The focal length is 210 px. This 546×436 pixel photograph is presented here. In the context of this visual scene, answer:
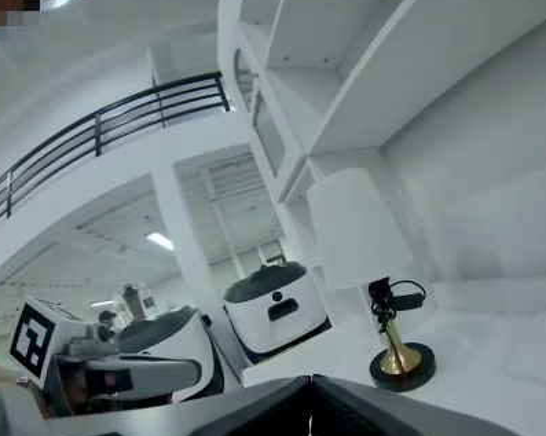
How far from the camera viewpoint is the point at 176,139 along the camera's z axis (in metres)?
2.162

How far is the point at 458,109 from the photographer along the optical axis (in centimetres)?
32.9

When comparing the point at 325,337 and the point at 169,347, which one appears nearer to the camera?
the point at 325,337

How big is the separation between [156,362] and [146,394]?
0.030 metres

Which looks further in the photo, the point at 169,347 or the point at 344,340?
the point at 169,347

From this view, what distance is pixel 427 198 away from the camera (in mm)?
459

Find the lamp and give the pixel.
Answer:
[383, 295]

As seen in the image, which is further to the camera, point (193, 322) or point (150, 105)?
point (150, 105)

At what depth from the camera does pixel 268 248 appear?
3.706m

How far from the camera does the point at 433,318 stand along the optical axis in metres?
0.396

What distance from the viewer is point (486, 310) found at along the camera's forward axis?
0.969 feet

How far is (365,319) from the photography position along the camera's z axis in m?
0.589

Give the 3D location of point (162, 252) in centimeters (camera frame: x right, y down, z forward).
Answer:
(-194.0, 52.6, 352.3)

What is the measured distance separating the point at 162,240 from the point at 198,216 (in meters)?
0.714

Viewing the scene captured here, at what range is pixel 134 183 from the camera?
209.2cm

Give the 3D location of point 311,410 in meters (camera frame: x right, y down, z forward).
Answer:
(0.016, 0.097, 0.076)

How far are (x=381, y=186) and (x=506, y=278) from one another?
38.5cm

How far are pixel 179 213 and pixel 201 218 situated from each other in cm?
180.2
